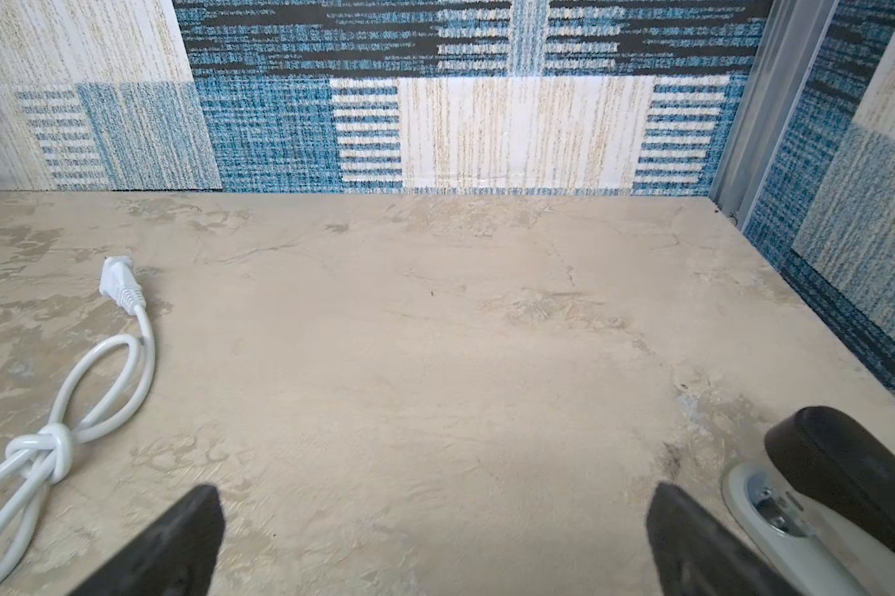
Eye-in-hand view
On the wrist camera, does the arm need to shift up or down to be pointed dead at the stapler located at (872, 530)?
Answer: To point right at the stapler located at (872, 530), the image-frame shift for the gripper is down.
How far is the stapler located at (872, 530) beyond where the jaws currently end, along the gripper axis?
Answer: Counting only the direction the gripper points, the stapler located at (872, 530) is ahead of the jaw tips by 1.4 inches.
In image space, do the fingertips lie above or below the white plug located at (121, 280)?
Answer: The fingertips appear below the white plug located at (121, 280) in the image.
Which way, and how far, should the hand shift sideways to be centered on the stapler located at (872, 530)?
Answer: Relative to the jaws, the side-to-side position of the stapler located at (872, 530) is 6.1 inches to the right.
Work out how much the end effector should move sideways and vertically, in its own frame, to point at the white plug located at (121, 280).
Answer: The sideways and vertical offset from the gripper's axis to the white plug located at (121, 280) is 8.9 inches to the left and 2.6 inches down.
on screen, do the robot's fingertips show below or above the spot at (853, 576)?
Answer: In the frame, the robot's fingertips are above the spot at (853, 576).
